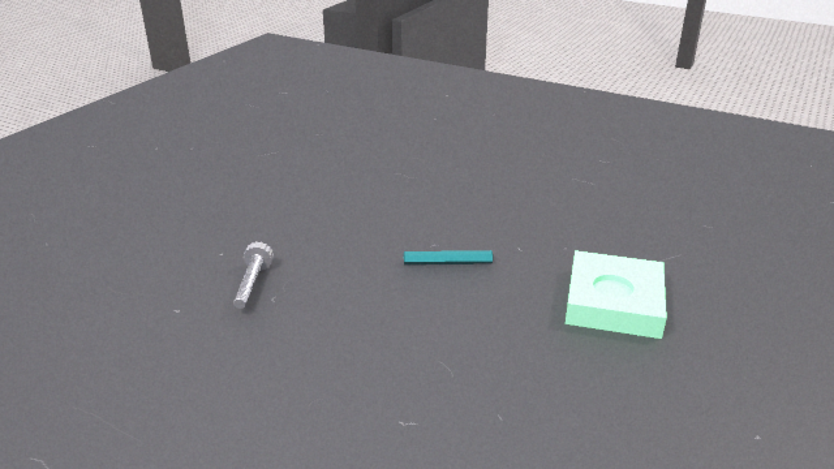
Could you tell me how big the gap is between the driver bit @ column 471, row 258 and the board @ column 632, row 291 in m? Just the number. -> 0.053
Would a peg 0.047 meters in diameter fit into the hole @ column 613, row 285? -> No
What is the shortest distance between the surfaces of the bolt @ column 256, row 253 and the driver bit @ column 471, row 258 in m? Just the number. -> 0.088
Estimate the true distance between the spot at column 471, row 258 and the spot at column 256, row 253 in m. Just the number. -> 0.145
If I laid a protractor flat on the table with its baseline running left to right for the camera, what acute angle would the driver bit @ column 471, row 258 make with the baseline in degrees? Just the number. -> 1
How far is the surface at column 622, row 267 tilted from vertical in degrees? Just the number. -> 90
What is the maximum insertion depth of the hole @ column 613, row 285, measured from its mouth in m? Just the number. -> 0.004
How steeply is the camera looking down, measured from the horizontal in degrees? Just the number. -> 31
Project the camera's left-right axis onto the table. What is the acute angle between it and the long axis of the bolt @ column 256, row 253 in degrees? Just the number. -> 88
